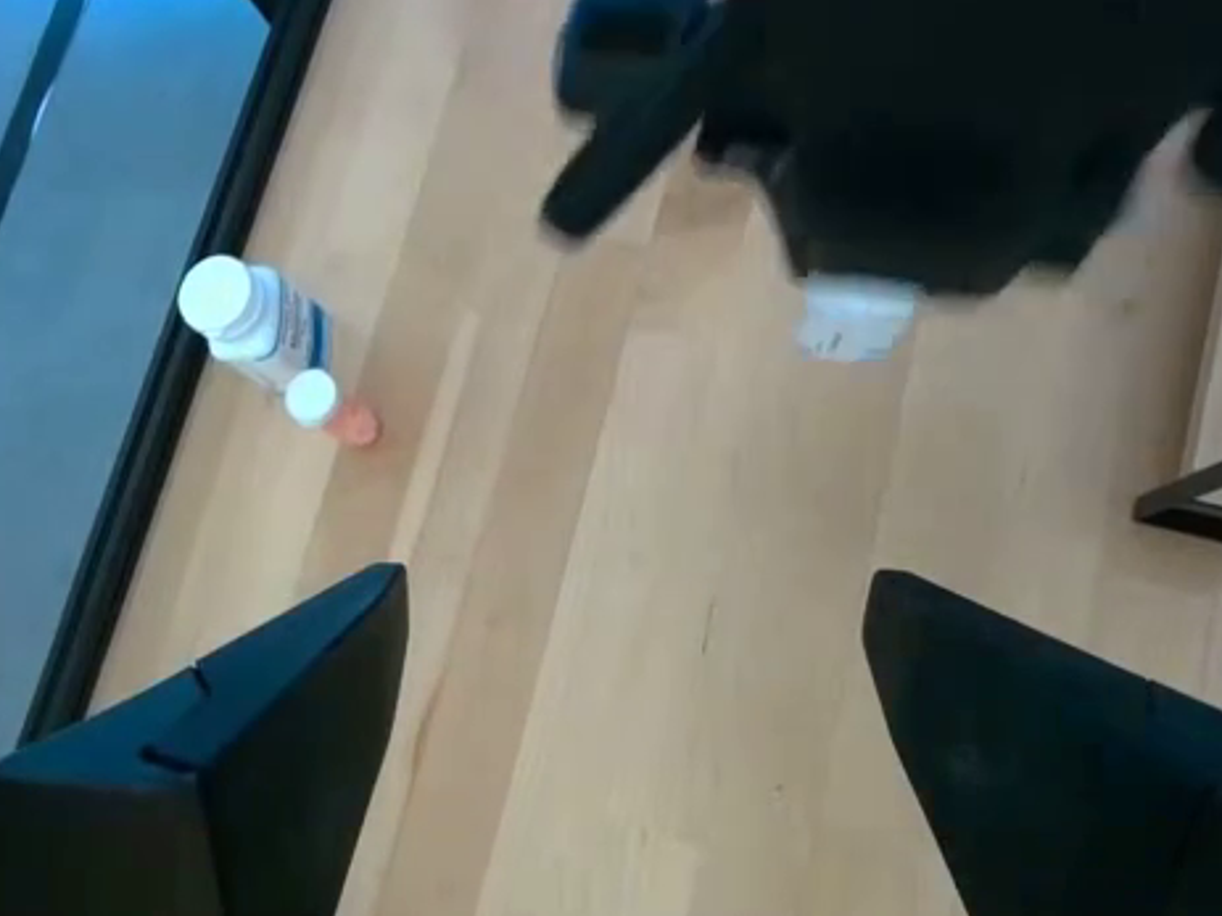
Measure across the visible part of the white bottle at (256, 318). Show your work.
True span ≈ 4.9 cm
Edge pixels: (224, 362), (283, 284)
Span in pixels = √((283 − 224)² + (362 − 284)²) = 98 px
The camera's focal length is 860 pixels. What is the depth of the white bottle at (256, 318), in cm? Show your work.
Depth = focal length × true span ÷ span in pixels = 860 × 4.9 ÷ 98 = 43.0 cm
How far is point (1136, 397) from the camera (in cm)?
39.0
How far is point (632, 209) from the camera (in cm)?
46.5
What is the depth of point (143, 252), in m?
1.56
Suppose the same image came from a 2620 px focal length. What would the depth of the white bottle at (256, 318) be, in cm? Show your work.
Depth = focal length × true span ÷ span in pixels = 2620 × 4.9 ÷ 98 = 131.0 cm
